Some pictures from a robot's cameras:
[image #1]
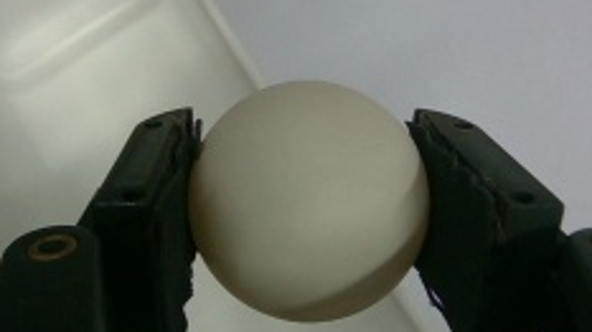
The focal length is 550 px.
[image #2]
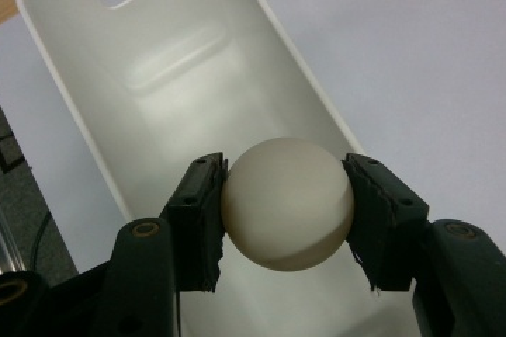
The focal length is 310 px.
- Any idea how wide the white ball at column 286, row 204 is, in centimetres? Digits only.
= 4.0
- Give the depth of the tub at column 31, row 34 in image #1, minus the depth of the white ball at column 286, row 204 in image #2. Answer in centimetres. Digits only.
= 16.5
